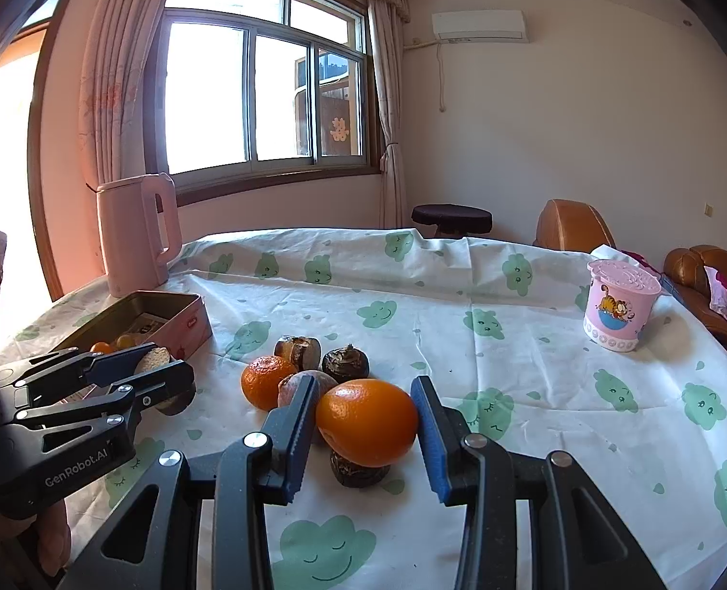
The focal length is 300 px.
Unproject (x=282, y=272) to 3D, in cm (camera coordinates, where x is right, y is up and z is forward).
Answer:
(-12.8, 3.6, 45.0)

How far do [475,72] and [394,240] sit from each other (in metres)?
2.389

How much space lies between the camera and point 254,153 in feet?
4.560

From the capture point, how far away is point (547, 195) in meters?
1.915

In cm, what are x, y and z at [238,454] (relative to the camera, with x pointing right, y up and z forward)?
(-3.5, -4.4, 6.7)

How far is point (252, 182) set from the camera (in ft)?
4.507

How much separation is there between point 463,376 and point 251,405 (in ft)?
0.581

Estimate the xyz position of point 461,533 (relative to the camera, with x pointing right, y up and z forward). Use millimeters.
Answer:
(53, -127, 114)

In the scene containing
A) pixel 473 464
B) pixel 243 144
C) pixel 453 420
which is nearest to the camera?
pixel 473 464

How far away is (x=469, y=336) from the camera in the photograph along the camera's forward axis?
0.959 ft

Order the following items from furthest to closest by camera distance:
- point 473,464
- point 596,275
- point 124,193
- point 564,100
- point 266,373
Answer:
point 564,100 > point 124,193 > point 596,275 > point 266,373 > point 473,464

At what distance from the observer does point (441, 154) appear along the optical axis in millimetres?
2248

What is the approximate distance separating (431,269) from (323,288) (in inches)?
5.87

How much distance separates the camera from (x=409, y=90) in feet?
7.006

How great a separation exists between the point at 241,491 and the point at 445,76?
2774mm

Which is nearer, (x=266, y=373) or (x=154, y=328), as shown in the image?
(x=266, y=373)

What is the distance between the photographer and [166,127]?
95.1cm

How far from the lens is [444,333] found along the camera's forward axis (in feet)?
0.978

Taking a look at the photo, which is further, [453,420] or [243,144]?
[243,144]

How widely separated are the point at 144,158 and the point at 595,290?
4.680ft

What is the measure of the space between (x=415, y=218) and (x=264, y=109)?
1.263 metres

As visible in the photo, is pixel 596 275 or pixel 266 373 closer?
pixel 266 373

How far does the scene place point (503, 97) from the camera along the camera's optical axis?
5.826 ft
